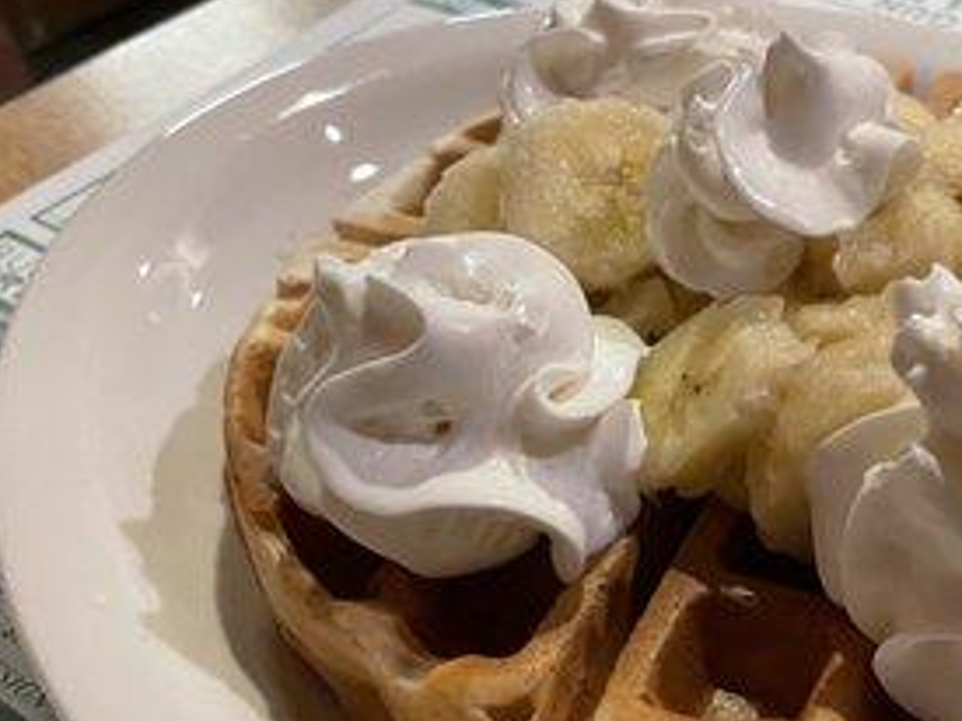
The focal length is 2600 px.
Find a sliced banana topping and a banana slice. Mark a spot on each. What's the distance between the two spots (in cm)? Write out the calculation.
Sliced banana topping: pixel (585, 187), depth ≈ 43.9 cm
Banana slice: pixel (809, 425), depth ≈ 39.5 cm
Gap in the image plane ≈ 5.5 cm
Depth gap = 43.9 - 39.5 = 4.4 cm
Total distance = √(gap in the image plane² + depth gap²) = √(5.5² + 4.4²) = 7.0 cm
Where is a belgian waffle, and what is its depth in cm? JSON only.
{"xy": [771, 666], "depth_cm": 41.0}
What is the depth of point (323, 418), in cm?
40.4
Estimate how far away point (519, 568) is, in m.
0.426
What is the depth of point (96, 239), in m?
0.498
